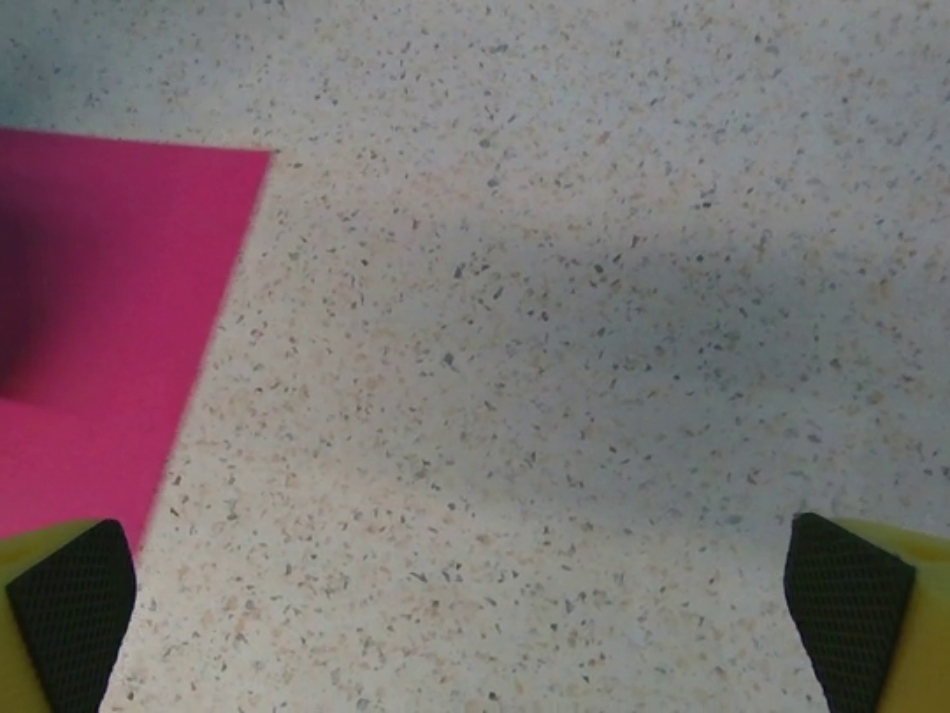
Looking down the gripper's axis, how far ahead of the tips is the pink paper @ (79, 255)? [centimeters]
Roughly 18.4 centimeters
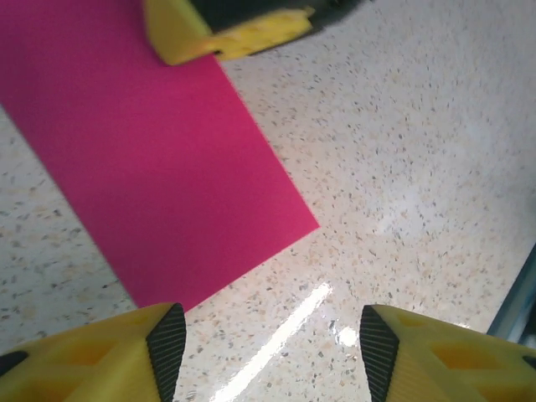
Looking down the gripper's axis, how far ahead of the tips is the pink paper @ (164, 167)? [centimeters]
Roughly 8.6 centimeters
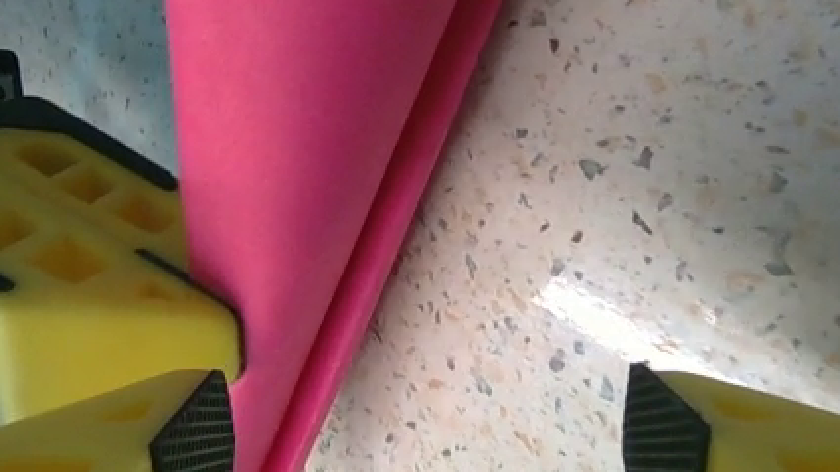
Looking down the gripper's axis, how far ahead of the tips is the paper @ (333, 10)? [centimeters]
Roughly 3.6 centimeters
